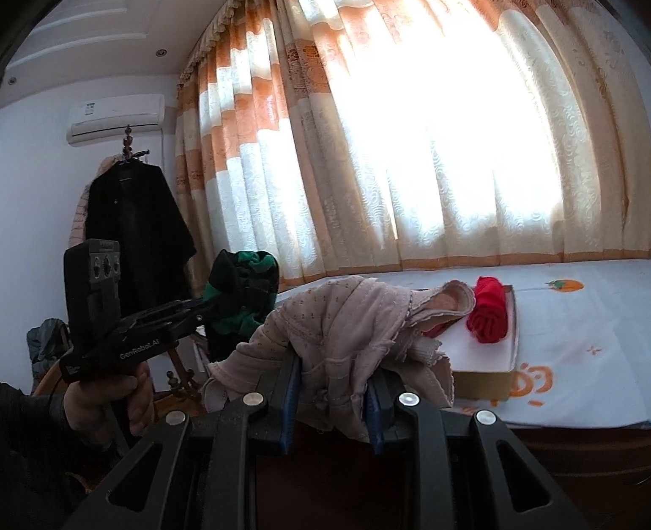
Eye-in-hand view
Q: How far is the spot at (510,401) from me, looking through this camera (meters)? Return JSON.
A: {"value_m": 0.156}
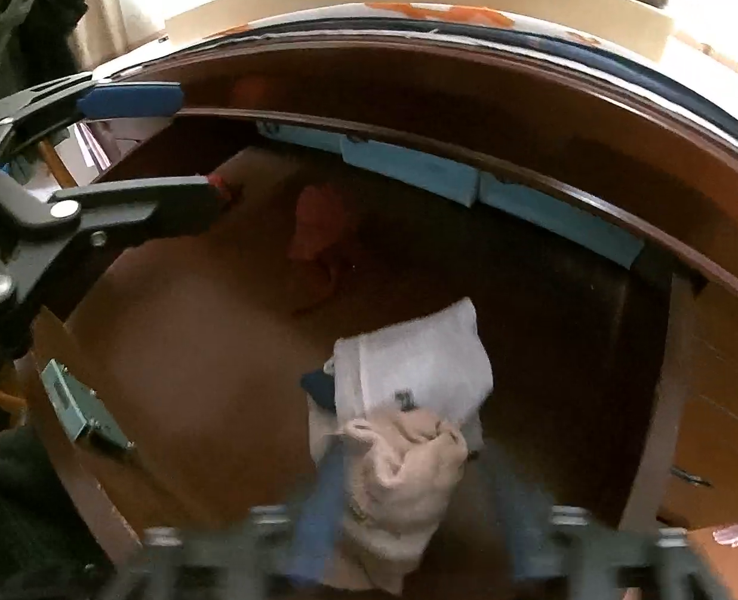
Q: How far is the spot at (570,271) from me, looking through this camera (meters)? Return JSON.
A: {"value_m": 0.214}
